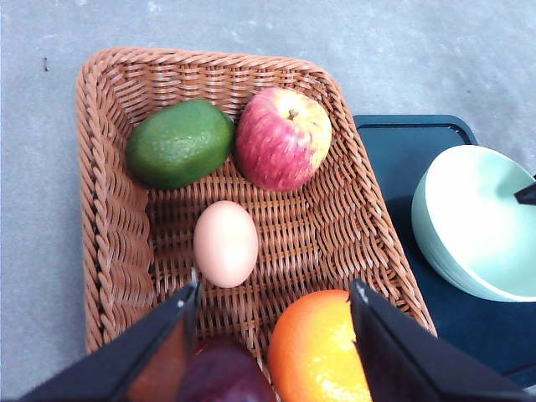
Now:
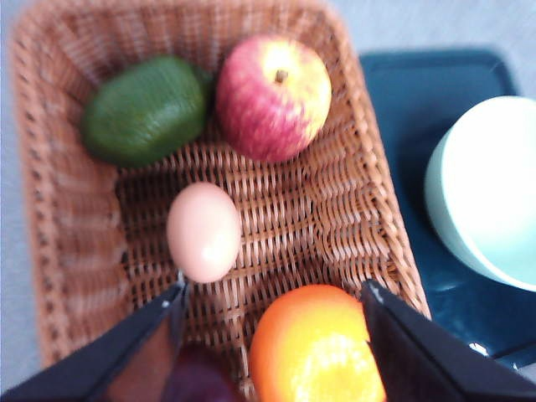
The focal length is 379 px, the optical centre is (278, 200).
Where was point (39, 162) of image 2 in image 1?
[97, 169]
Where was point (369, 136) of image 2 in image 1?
[364, 166]
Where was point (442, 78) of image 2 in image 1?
[416, 136]
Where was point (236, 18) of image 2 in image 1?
[253, 74]
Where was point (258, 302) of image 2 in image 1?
[271, 315]
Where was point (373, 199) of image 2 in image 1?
[370, 217]
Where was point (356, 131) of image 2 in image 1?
[352, 163]
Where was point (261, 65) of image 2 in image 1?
[277, 104]
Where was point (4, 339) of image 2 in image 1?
[29, 346]
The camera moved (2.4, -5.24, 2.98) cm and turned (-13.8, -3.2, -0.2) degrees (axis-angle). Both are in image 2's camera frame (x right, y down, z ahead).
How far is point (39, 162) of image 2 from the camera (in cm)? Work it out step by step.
Same point in image 1: (97, 169)
Lens distortion: small
With the camera's turn undone = (97, 169) rotated by (13.8, 3.2, 0.2) degrees = (114, 75)
Disparity in y = 75 - 162 = -87 px
Pixels from centre = 75 - 200 = -125 px
Depth = (focal length * move down - pixels from centre * move ahead) / disparity = (379 * (-5.24) - (-125) * 2.98) / (-87) = (-1985.96 - (-372.5)) / (-87) = -1613.46 / (-87) = 18.5 cm
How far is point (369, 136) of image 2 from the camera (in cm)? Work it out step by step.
Same point in image 1: (364, 166)
Lens distortion: small
With the camera's turn undone = (364, 166) rotated by (13.8, 3.2, 0.2) degrees = (392, 69)
Disparity in y = 69 - 136 = -67 px
Pixels from centre = 69 - 200 = -131 px
Depth = (focal length * move down - pixels from centre * move ahead) / disparity = (379 * (-5.24) - (-131) * 2.98) / (-67) = (-1985.96 - (-390.38)) / (-67) = -1595.58 / (-67) = 23.8 cm
